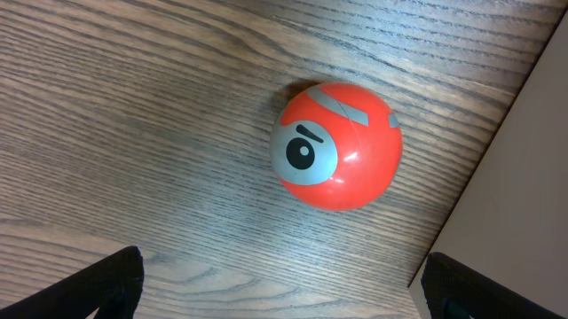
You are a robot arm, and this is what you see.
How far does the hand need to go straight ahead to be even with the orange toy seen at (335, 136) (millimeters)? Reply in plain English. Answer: Looking down the gripper's axis, the fingertips are behind the orange toy seen at (335, 136) by 30 millimeters.
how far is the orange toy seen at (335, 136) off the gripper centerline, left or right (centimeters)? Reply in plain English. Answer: Compared with the fingertips, the orange toy seen at (335, 136) sits off to the side by 2.0 centimeters to the right.
